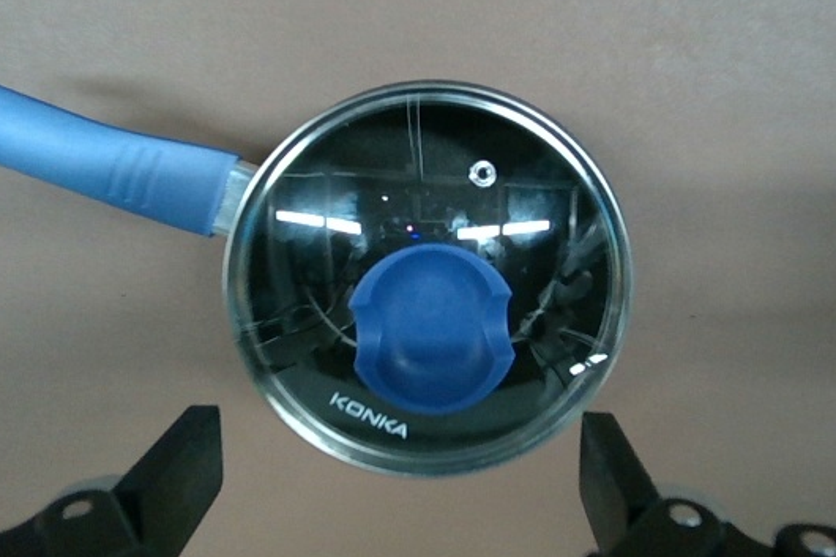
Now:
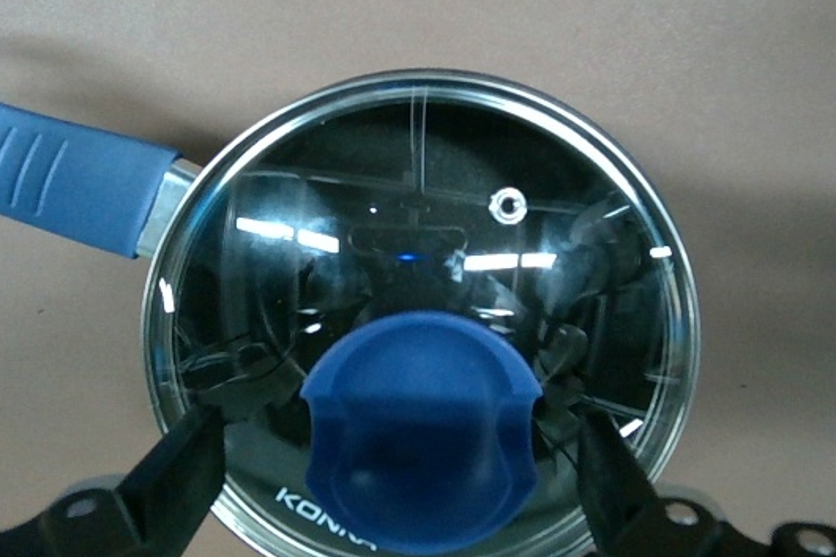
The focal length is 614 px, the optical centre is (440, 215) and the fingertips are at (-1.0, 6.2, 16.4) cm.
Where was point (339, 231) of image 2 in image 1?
[359, 216]
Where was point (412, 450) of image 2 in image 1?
[425, 343]
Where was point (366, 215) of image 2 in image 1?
[379, 202]
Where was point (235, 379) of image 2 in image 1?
[289, 333]
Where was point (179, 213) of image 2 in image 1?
[245, 200]
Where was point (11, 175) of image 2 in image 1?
[126, 179]
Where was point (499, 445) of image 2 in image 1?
[486, 334]
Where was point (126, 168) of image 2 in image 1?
[204, 168]
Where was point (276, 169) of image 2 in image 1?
[308, 167]
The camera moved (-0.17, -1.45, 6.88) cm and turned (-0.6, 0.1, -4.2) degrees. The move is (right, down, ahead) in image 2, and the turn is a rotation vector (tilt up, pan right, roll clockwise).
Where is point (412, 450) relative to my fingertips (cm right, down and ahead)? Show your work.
In image 1: (425, 343)
Lens distortion: small
Without the rotation = (425, 343) rotated by (0.6, -0.1, 4.2) degrees = (415, 335)
Disparity in y = 335 - 450 = -115 px
Pixels from centre = 335 - 215 = 120 px
Depth = (focal length × move down - pixels from centre × move ahead) / disparity = (614 × (-1.45) - 120 × 6.88) / (-115) = (-890.3 - 825.6) / (-115) = -1715.9 / (-115) = 14.9 cm
Right of the camera = (x - centre x) × depth / focal length = (412 - 440) × 14.9 / 614 = -0.7 cm
Down from the camera = (y - centre y) × depth / focal length = (450 - 215) × 14.9 / 614 = 5.7 cm
Offset = (right, down, depth) - fingertips = (-0.7, 5.7, 14.9) - (-1.0, 6.2, 16.4) = (0.3, -0.5, -1.5) cm
Between the fingers? yes
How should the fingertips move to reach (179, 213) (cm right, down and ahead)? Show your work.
In image 1: (245, 200)
Lens distortion: small
Without the rotation = (245, 200) rotated by (0.6, -0.1, 4.2) degrees = (246, 179)
Disparity in x = 246 - 179 = 67 px
Pixels from centre = 246 - 440 = -194 px
Depth = (focal length × move right - pixels from centre × move ahead) / disparity = (614 × (-0.17) - (-194) × 6.88) / 67 = (-104.38 - (-1334.72)) / 67 = 1230.34 / 67 = 18.4 cm
Right of the camera = (x - centre x) × depth / focal length = (179 - 440) × 18.4 / 614 = -7.8 cm
Down from the camera = (y - centre y) × depth / focal length = (213 - 215) × 18.4 / 614 = -0.1 cm
Offset = (right, down, depth) - fingertips = (-7.8, -0.1, 18.4) - (-1.0, 6.2, 16.4) = (-6.8, -6.3, 2.0) cm
Between the fingers? no
